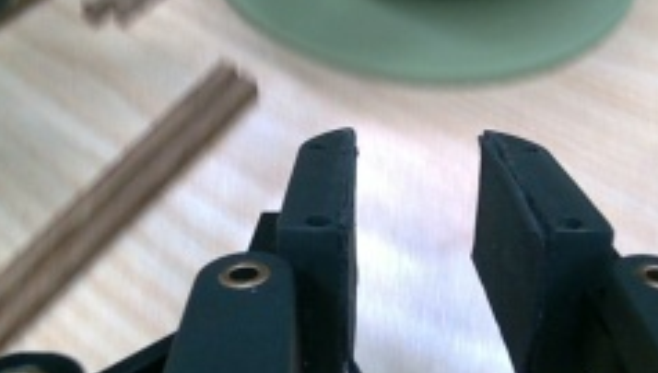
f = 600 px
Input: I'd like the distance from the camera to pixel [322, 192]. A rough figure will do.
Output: 79 mm
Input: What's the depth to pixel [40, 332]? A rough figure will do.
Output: 141 mm
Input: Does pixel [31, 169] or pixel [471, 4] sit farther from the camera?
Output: pixel [471, 4]
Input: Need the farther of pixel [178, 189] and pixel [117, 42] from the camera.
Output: pixel [117, 42]
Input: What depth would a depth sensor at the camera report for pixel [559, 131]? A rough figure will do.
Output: 170 mm
